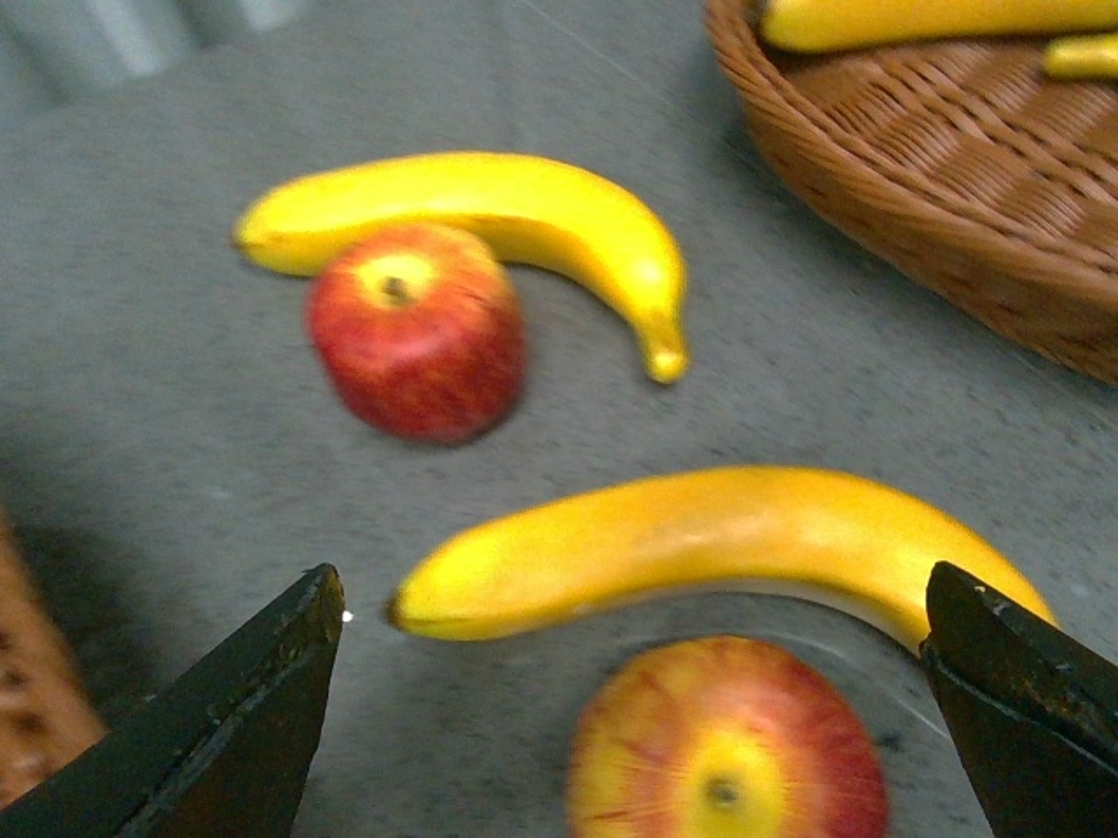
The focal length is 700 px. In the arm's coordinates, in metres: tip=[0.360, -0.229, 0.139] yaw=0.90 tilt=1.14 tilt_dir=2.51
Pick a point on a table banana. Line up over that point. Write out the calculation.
Table banana: pixel (793, 25)
Where the gripper would land: (615, 689)
Error right in the picture ≈ 0.090 m
Error up in the picture ≈ 0.290 m
Picture right, in the arm's axes = (cos(yaw), sin(yaw)) = (cos(0.90), sin(0.90)) = (0.622, 0.783)
Picture up, in the arm's axes = (-sin(yaw), cos(yaw)) = (-0.783, 0.622)
Move = error right · picture right + error up · picture up = 0.090 · (0.622, 0.783) + 0.290 · (-0.783, 0.622) = (-0.171, 0.251) m
Goal = tip + move = (0.360, -0.229) + (-0.171, 0.251) = (0.189, 0.022) m
Distance to move = √((-0.171)² + 0.251²) = 0.304 m
Lined up before the move (within 0.02 m)? 0.304 ≥ 0.02, so no
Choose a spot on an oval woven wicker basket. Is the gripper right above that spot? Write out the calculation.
Oval woven wicker basket: pixel (968, 166)
Where the gripper would land: (615, 689)
Error right in the picture ≈ 0.161 m
Error up in the picture ≈ 0.226 m
Picture right, in the arm's axes = (cos(yaw), sin(yaw)) = (cos(0.90), sin(0.90)) = (0.622, 0.783)
Picture up, in the arm's axes = (-sin(yaw), cos(yaw)) = (-0.783, 0.622)
Move = error right · picture right + error up · picture up = 0.161 · (0.622, 0.783) + 0.226 · (-0.783, 0.622) = (-0.077, 0.267) m
Goal = tip + move = (0.360, -0.229) + (-0.077, 0.267) = (0.283, 0.038) m
Distance to move = √((-0.077)² + 0.267²) = 0.278 m
Lined up (within 0.02 m)? 0.278 ≥ 0.02, so no
